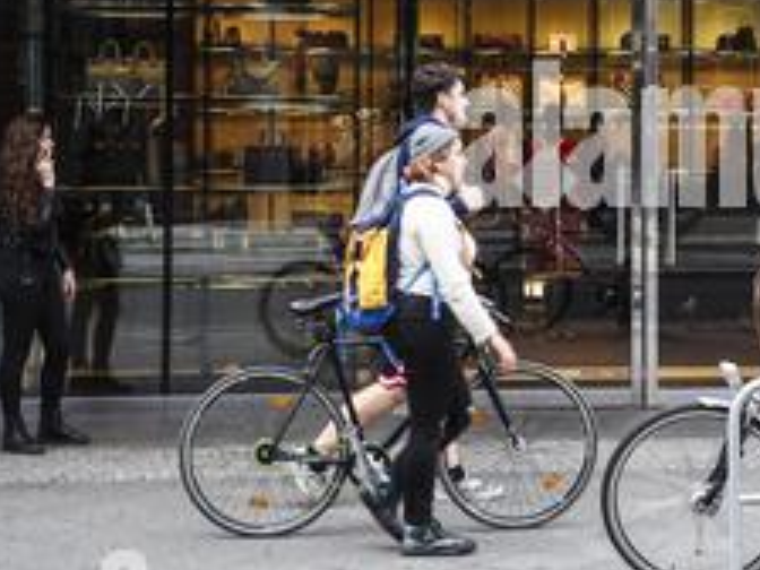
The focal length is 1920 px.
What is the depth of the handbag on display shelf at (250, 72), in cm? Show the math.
Opposite edges: (226, 72), (278, 72)
Physical size: about 33.8 cm
Size in the image = 278 - 226 = 52 px
Distance = focal length * physical size / size in the image = 1920 * 33.8 / 52 = 1248.0 cm
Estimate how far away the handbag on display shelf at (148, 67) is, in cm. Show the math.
Opposite edges: (141, 40), (147, 94)
Physical size: about 35.2 cm
Size in the image = sqrt((147 - 141)^2 + (94 - 40)^2) = 54 px
Distance = focal length * physical size / size in the image = 1920 * 35.2 / 54 = 1251.6 cm
